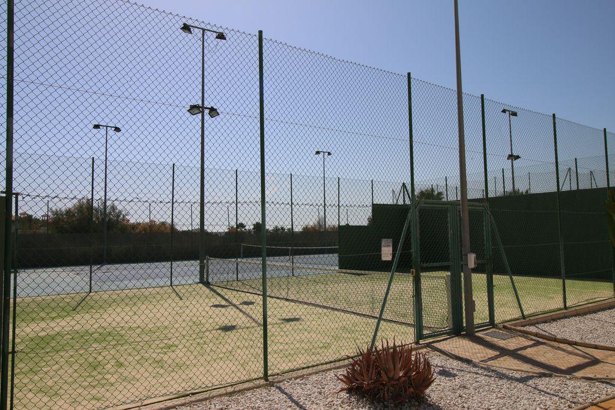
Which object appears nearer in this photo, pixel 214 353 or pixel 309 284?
pixel 214 353

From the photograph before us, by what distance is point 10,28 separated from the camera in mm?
3859

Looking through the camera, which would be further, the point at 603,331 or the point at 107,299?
the point at 107,299

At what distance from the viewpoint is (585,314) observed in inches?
341

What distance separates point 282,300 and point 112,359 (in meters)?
5.89

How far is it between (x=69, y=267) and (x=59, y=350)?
11956 mm

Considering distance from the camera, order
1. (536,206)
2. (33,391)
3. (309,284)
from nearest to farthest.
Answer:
(33,391)
(309,284)
(536,206)

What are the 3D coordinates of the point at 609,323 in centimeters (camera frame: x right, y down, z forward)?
(536, 211, 784)

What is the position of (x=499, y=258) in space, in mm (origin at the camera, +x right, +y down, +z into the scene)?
(8449, 2333, 19375)

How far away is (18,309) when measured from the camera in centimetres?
1116

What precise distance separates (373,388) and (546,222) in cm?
1763

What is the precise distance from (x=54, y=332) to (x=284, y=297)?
5.60 meters

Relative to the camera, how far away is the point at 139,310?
1077 centimetres

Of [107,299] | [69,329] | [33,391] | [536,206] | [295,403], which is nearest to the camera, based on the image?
[295,403]

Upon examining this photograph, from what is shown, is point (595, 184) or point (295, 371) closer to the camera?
point (295, 371)

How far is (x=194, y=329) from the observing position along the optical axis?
27.5 feet

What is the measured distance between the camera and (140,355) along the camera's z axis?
258 inches

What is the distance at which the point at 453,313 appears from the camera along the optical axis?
23.2 feet

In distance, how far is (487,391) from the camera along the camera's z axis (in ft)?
14.8

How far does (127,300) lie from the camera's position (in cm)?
1257

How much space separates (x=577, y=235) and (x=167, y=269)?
52.0 feet

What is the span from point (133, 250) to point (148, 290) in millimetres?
1418

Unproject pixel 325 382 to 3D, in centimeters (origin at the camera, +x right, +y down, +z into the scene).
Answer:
(20, 193, 480)
